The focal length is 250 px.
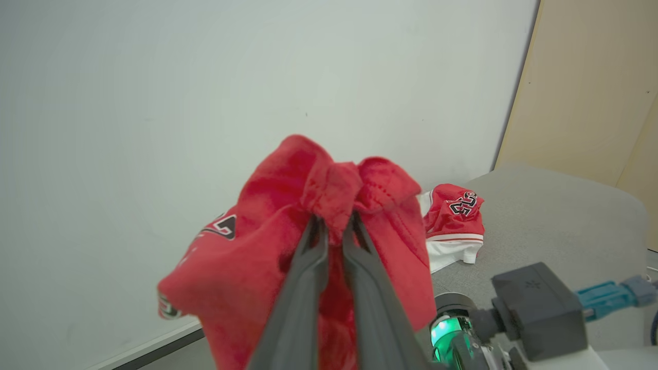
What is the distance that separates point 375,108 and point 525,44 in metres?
1.136

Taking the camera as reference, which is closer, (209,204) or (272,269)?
(272,269)

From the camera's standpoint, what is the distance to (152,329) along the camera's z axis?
0.615m

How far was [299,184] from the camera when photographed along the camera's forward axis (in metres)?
0.108

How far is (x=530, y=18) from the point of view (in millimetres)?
1208

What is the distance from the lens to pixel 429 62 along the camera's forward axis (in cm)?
89.7

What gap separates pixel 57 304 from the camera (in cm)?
47.1

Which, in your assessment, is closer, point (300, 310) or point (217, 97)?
point (300, 310)

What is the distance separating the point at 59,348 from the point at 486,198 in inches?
44.59

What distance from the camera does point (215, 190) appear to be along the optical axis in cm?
59.9

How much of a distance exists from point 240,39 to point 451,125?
3.185ft

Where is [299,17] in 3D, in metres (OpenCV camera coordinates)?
(-0.071, -0.420, 0.575)

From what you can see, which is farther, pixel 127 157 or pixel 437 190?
pixel 437 190

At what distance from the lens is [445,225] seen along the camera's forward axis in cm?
52.4

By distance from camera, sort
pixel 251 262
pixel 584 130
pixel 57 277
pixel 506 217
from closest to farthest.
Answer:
pixel 251 262 < pixel 57 277 < pixel 506 217 < pixel 584 130

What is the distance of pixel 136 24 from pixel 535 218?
3.175ft

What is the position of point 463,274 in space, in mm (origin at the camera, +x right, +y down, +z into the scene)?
(267, 156, 495)

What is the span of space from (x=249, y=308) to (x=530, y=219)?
77.3 centimetres

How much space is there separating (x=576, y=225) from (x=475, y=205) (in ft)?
1.005

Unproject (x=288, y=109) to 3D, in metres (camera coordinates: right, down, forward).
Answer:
(-0.105, -0.225, 0.641)

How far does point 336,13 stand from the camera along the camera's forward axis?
0.625m

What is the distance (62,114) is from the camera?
394mm

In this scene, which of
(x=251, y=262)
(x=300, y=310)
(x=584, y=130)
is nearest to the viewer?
(x=300, y=310)
